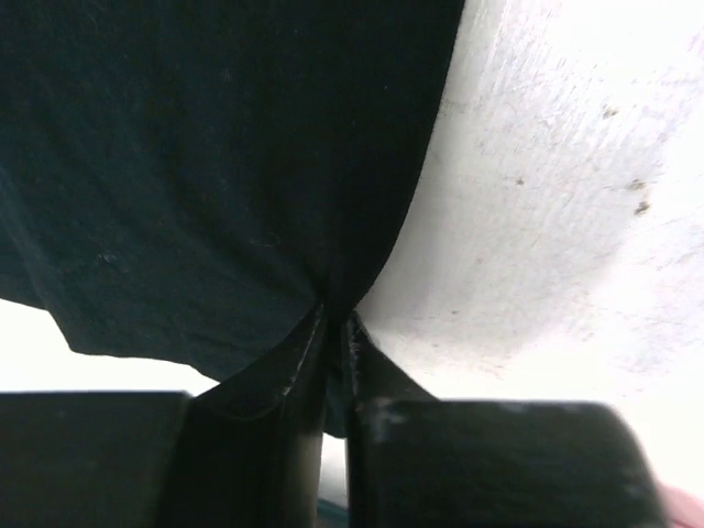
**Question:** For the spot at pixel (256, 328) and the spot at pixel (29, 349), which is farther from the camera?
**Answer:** the spot at pixel (29, 349)

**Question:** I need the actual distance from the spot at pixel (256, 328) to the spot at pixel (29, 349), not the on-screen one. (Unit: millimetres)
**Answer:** 158 millimetres

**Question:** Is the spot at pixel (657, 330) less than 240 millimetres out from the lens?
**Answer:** yes

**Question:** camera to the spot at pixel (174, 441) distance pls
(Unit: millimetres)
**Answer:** 32 millimetres

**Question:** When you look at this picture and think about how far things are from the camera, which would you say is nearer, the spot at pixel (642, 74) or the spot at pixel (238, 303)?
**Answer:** the spot at pixel (642, 74)

